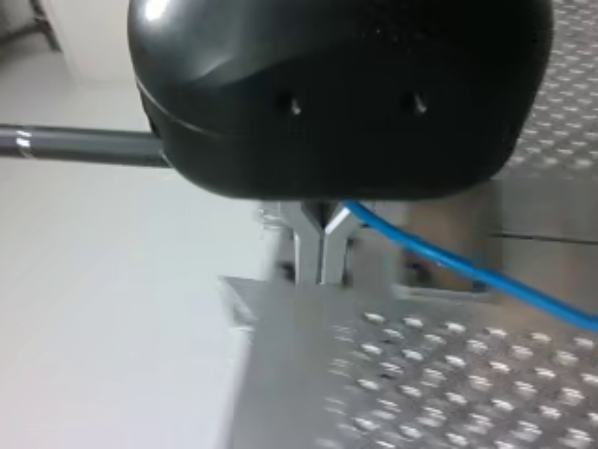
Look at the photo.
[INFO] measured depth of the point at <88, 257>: 1.285 m
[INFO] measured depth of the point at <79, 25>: 1.647 m
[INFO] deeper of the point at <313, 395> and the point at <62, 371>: The point at <62, 371>
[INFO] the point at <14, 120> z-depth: 1.719 m
